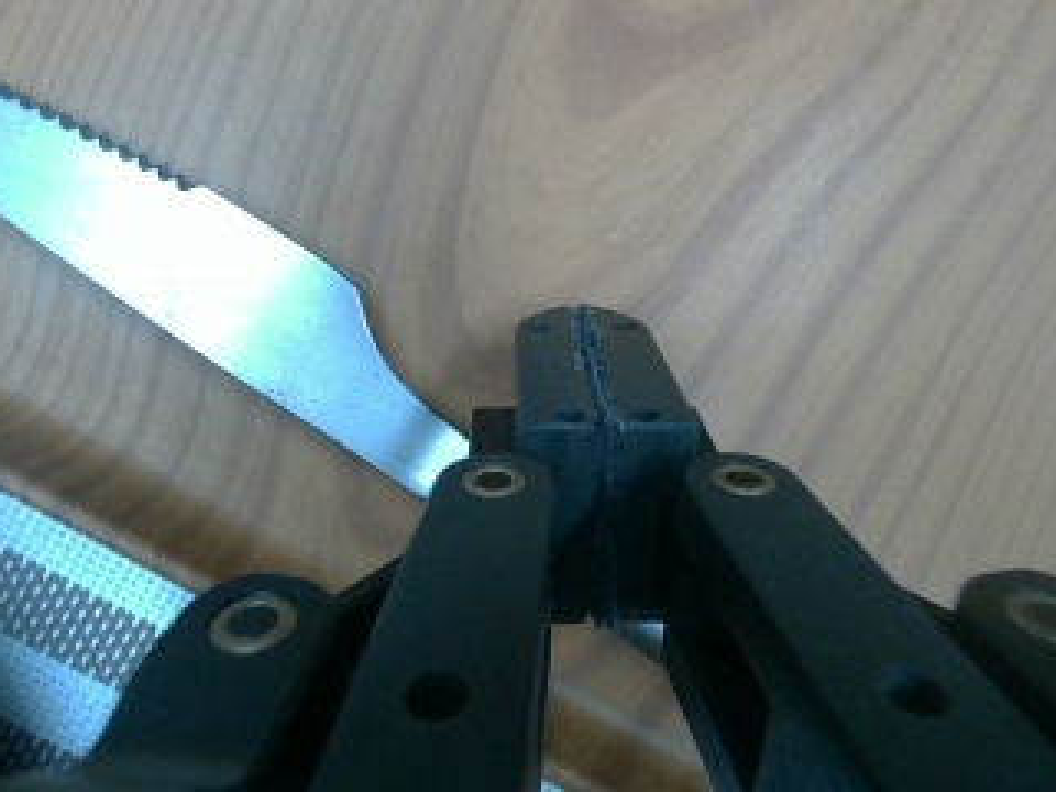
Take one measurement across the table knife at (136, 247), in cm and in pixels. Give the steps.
Physical size ≈ 1.9 cm
Edges: (109, 289), (182, 179)
Size in the image = sqrt((182 - 109)^2 + (289 - 179)^2) = 132 px
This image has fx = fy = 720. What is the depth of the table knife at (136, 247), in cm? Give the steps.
Distance from the camera = focal length * physical size / size in the image = 720 * 1.9 / 132 = 10.4 cm
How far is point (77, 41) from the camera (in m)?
0.104
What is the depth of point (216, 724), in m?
0.050
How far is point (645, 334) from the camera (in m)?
0.094
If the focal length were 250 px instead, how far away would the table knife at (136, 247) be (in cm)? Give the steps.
Distance from the camera = focal length * physical size / size in the image = 250 * 1.9 / 132 = 3.6 cm
